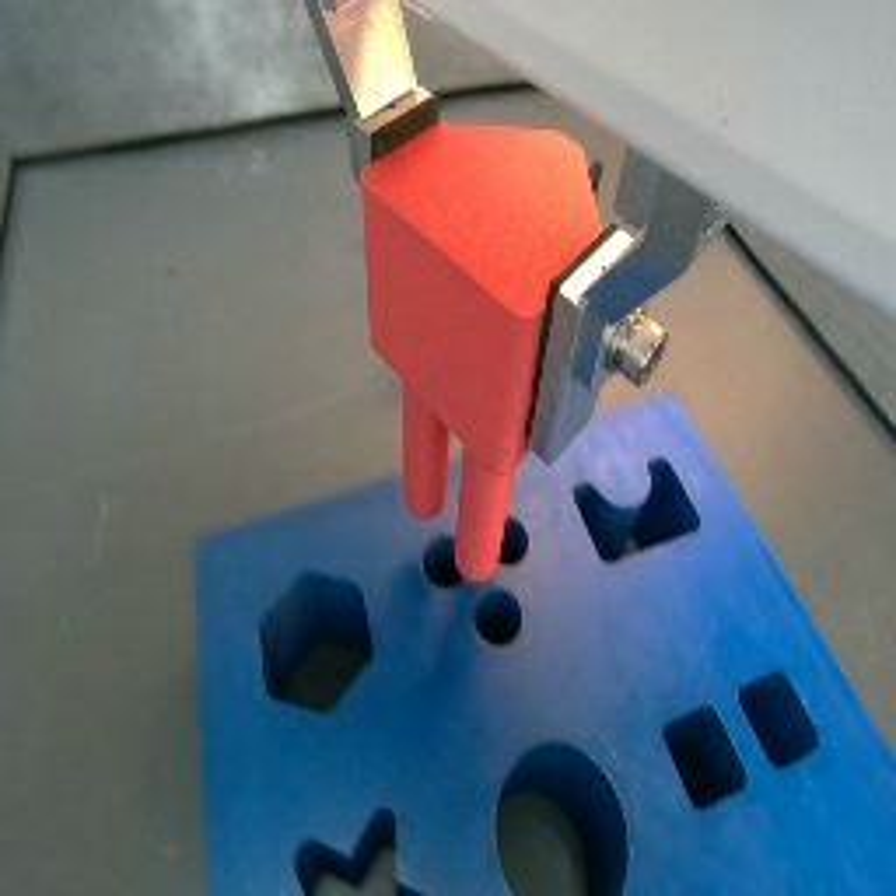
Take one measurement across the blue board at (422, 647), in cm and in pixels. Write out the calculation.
Real size ~ 23.6 cm
Endpoints: (201, 647), (824, 647)
Size in the image = 824 - 201 = 623 px
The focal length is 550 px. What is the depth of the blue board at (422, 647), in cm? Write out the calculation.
Depth = focal length * real size / size in the image = 550 * 23.6 / 623 = 20.8 cm
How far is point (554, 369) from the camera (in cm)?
12.2
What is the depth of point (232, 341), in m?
0.344
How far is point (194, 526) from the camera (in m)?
0.279
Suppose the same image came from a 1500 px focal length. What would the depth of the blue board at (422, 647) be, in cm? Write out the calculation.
Depth = focal length * real size / size in the image = 1500 * 23.6 / 623 = 56.8 cm
